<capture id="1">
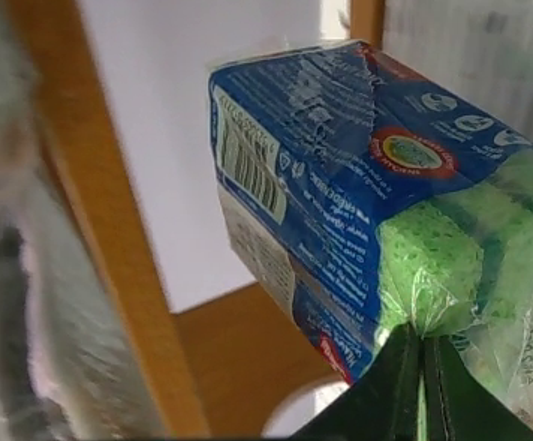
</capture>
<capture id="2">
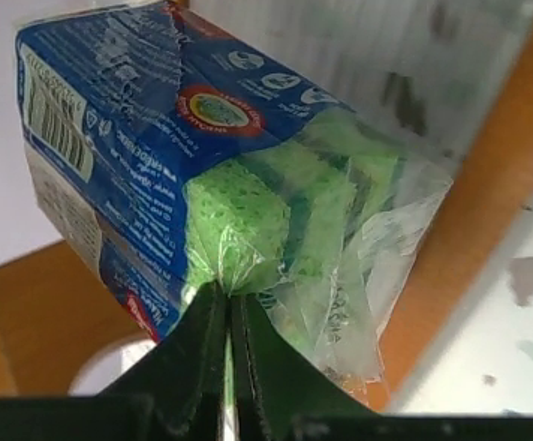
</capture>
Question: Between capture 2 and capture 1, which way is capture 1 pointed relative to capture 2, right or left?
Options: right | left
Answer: left

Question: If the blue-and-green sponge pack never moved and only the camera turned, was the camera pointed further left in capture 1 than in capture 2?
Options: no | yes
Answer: yes

